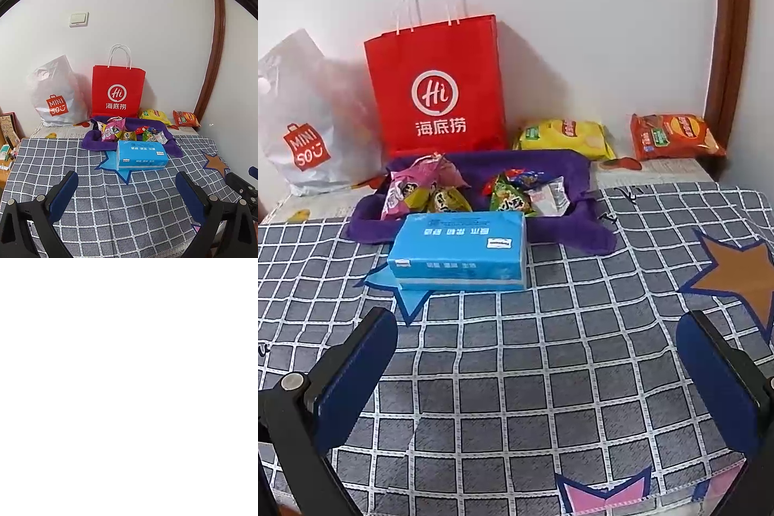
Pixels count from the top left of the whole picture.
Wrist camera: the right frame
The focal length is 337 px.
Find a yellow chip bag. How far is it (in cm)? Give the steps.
Location: (567, 134)
Endpoints: (520, 129), (611, 144)
Size in the image = sqrt((611 - 520)**2 + (144 - 129)**2) = 92 px
True size ~ 17.7 cm
Distance from the camera = focal length * true size / size in the image = 337 * 17.7 / 92 = 64.8 cm
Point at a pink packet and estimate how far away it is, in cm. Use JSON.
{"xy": [414, 180], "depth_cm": 44.7}
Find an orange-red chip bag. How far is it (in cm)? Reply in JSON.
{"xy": [673, 134], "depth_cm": 62.6}
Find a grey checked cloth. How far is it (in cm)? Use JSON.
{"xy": [558, 390], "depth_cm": 27.6}
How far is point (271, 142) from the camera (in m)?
0.502
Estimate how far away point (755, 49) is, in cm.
50.1
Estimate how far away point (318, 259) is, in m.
0.422
